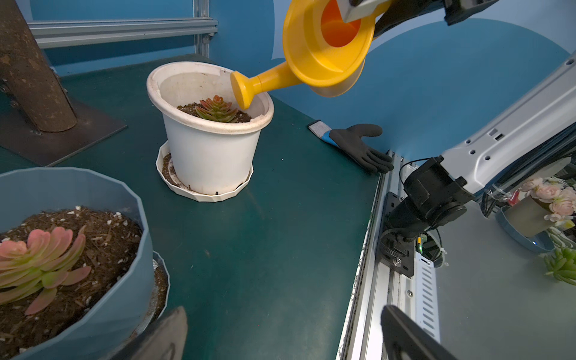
range to the white pot at (211, 149) from gripper tips (mm): 222
the small green-and-red succulent at (216, 110) forward distance from tips along the gripper's axis (mm): 247
axial distance tip to the yellow watering can at (324, 56) (mm): 188
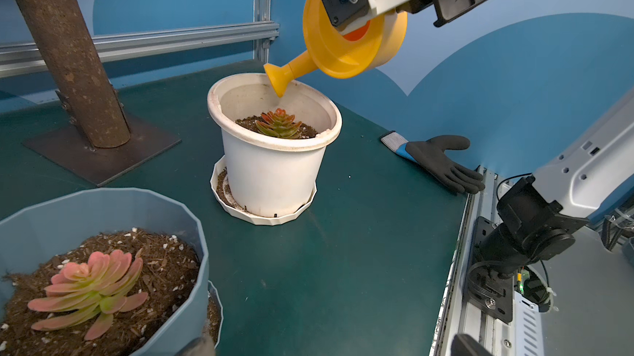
range to the green-red succulent at (279, 124) from gripper tips (mm): 273
the blue pot at (140, 220) forward distance from tips along the gripper's axis (mm): 123
axial distance tip to the pink succulent at (86, 285) (mm): 63
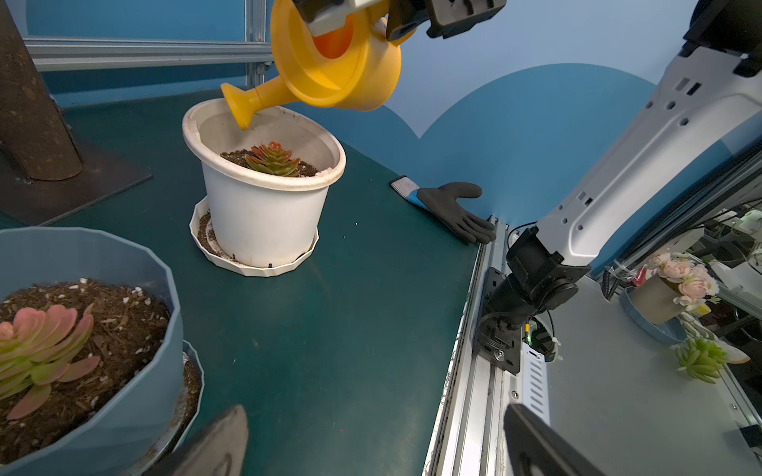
range to the yellow watering can at (342, 62) from gripper tips (mm): 243
the succulent at (274, 159) forward distance from tips along the gripper's axis (mm): 256
axial distance tip to the blue pot at (131, 404) (mm): 28
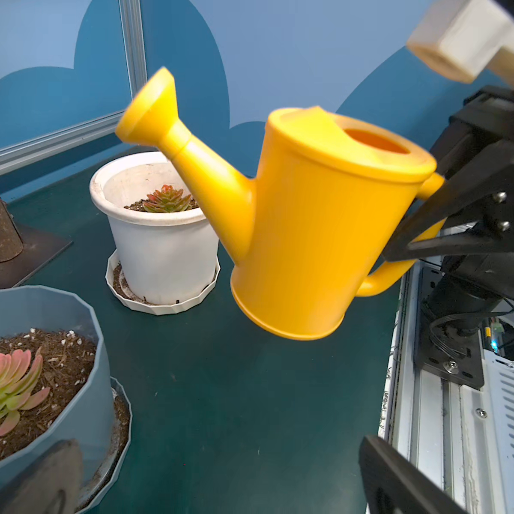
range to the watering can at (313, 231) from gripper tips (mm): 108
